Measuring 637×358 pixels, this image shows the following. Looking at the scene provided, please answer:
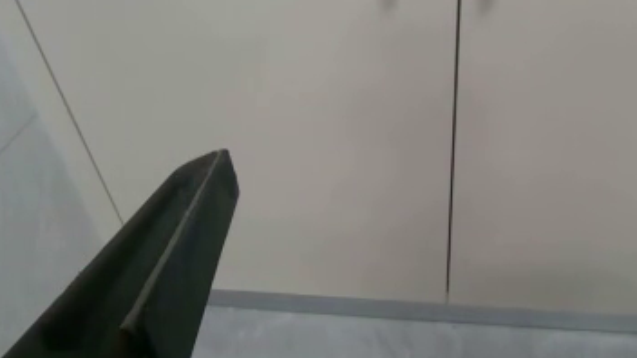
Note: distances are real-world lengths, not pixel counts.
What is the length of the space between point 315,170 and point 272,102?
0.085 m

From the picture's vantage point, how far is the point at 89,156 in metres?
0.640

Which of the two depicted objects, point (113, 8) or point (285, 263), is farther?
point (285, 263)

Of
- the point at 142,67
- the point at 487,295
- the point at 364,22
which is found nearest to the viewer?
the point at 364,22

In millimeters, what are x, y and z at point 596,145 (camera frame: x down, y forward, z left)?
(-31, 501, -250)

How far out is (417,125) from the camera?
0.527 meters

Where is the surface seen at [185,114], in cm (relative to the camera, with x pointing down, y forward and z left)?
(-6.0, 57.4, 12.0)

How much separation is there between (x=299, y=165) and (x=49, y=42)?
0.240 metres

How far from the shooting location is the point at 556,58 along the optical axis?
17.84 inches

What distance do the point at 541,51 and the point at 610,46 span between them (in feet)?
0.176

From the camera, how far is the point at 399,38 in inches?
18.64

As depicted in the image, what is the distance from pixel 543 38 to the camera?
1.461 ft

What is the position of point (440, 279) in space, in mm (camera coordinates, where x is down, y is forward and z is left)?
(116, 665, -141)

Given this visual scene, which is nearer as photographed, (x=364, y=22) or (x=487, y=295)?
(x=364, y=22)

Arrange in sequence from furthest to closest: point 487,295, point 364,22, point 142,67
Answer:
point 487,295 > point 142,67 > point 364,22

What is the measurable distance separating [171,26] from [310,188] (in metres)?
0.200

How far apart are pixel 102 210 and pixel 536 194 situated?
0.473 metres

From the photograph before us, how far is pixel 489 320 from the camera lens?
77.8 centimetres

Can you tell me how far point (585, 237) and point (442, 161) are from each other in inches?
7.07

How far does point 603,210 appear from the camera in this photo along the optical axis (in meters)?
0.549

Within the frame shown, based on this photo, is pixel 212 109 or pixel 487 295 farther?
pixel 487 295

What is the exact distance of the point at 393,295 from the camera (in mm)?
697

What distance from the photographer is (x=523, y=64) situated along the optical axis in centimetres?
46.3
